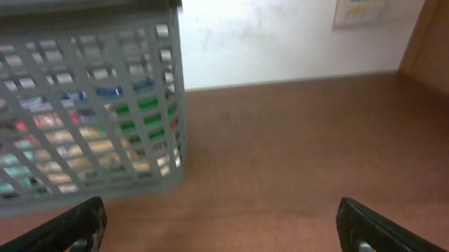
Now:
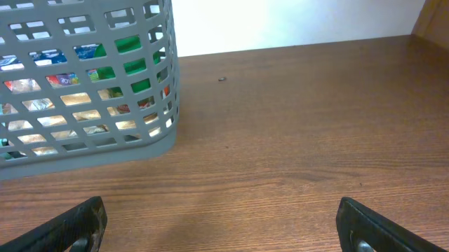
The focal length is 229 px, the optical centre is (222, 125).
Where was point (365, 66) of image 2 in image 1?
[356, 102]
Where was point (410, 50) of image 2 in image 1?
[397, 86]
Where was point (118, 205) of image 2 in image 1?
[132, 237]
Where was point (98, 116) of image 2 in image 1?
[118, 159]
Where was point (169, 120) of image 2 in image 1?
[178, 159]
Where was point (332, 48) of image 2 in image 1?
[326, 83]
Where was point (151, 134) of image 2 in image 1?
[162, 172]
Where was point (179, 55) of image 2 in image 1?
[185, 90]
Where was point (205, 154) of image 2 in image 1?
[209, 188]
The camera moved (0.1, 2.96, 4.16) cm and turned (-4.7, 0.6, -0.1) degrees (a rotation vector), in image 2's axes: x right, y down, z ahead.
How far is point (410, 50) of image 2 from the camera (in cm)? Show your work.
In image 1: (397, 86)
Lens distortion: small
Without the rotation = (397, 86) rotated by (4.7, -0.6, 0.1) degrees = (396, 67)
Parallax in y = 67 - 50 = 17 px
Pixels from centre = 67 - 125 = -58 px
Depth = (focal length * move down - pixels from centre * move ahead) / parallax = (229 * 2.96 - (-58) * 4.16) / 17 = (677.84 - (-241.28)) / 17 = 919.12 / 17 = 54.1 cm
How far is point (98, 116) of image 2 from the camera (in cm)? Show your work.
In image 1: (118, 159)
Lens distortion: small
Without the rotation = (118, 159) rotated by (4.7, -0.6, 0.1) degrees = (116, 140)
Parallax in y = 140 - 116 = 24 px
Pixels from centre = 140 - 125 = 15 px
Depth = (focal length * move down - pixels from centre * move ahead) / parallax = (229 * 2.96 - 15 * 4.16) / 24 = (677.84 - 62.4) / 24 = 615.44 / 24 = 25.6 cm
